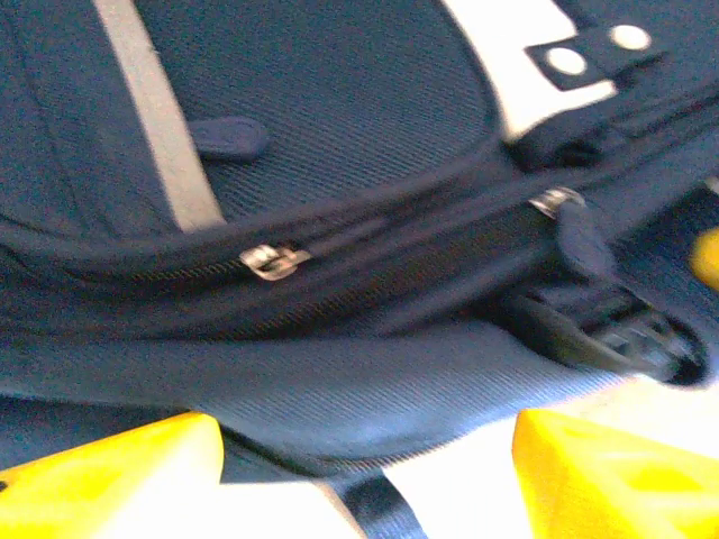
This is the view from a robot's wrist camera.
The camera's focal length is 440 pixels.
### remaining gripper advance to the bag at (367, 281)? Roughly is fine.
Approx. 3 cm

### To center the bag on the gripper's axis, what sideways and vertical motion is required? Roughly is fine.
0 cm right / 2 cm up

